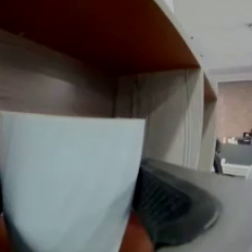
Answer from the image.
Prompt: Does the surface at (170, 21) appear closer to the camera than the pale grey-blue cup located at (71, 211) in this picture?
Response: No

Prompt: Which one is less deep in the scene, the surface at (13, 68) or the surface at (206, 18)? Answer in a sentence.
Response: The closer one is the surface at (13, 68).

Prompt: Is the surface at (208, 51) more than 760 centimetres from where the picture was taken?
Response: No

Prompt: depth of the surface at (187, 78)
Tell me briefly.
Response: Looks like 21.6 centimetres.

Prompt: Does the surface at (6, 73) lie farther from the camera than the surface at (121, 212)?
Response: Yes

